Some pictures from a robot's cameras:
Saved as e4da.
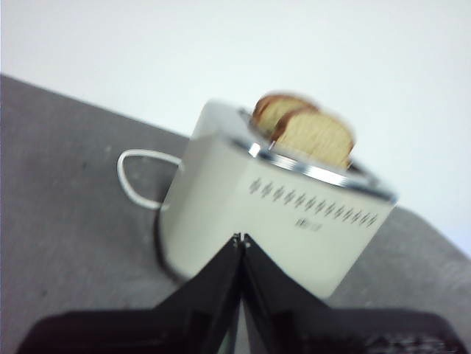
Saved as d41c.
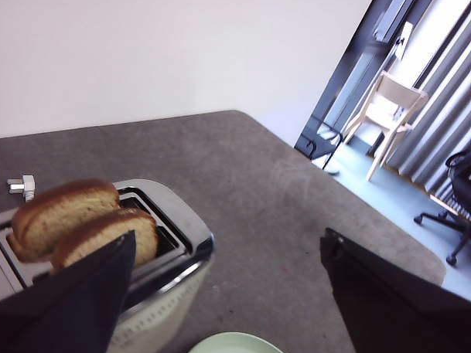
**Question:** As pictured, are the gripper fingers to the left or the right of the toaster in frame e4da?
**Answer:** left

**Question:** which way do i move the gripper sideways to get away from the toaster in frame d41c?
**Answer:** right

